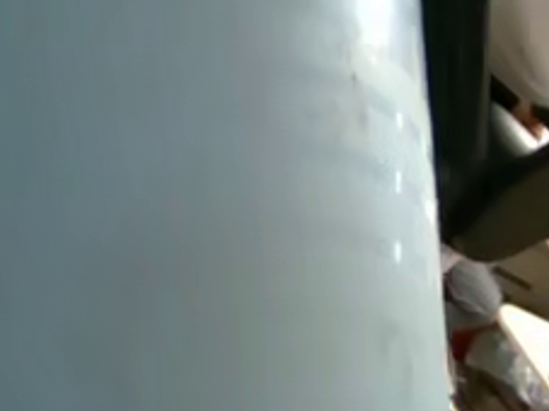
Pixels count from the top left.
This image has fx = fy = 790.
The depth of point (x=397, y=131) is 7.8 cm.
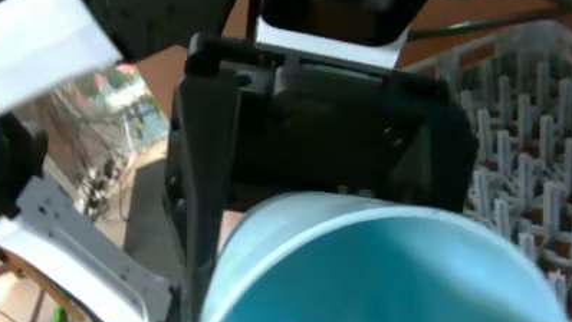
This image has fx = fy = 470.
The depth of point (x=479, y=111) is 73.8 cm.
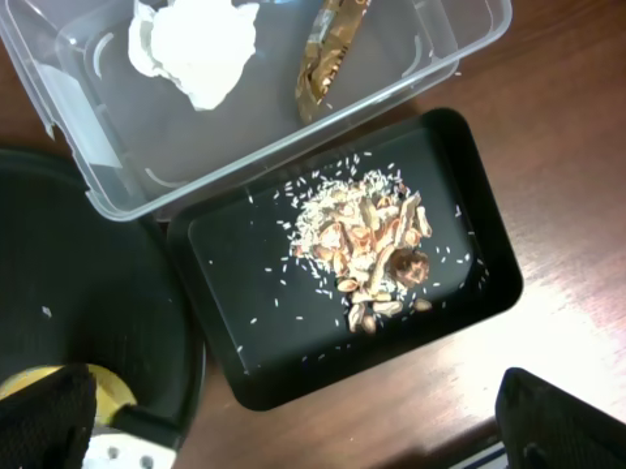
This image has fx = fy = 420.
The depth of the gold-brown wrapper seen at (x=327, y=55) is 35.6 cm.
